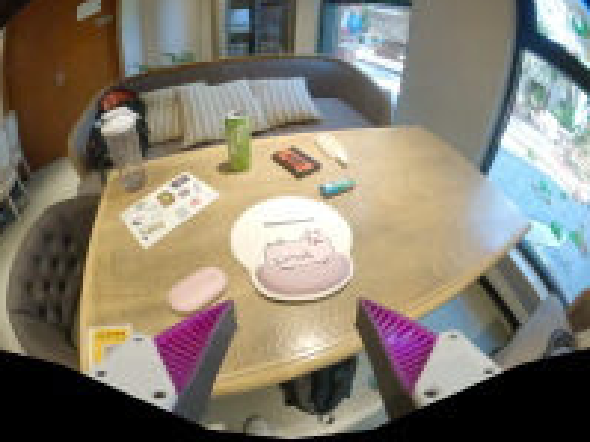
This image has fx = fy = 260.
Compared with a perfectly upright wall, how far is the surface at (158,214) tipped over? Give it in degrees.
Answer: 90
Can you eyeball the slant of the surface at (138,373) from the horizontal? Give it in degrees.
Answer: 39
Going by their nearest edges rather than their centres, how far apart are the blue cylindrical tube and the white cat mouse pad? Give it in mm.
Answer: 25
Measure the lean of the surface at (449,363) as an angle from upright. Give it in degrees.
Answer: 49
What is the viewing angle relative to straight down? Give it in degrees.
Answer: 45
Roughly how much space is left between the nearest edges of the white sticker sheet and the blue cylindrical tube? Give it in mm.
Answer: 228
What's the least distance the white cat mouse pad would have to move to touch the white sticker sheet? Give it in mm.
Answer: 85
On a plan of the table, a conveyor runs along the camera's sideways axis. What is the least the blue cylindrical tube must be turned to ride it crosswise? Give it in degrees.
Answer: 64
